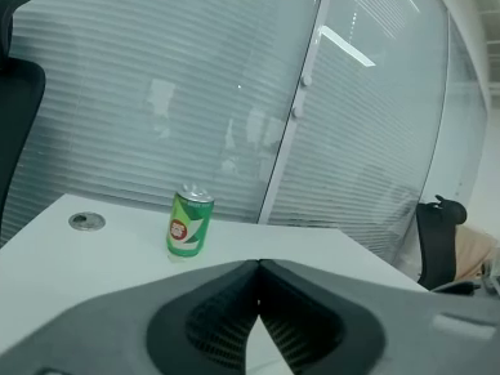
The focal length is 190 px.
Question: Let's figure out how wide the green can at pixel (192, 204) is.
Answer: Something like 6.0 cm.

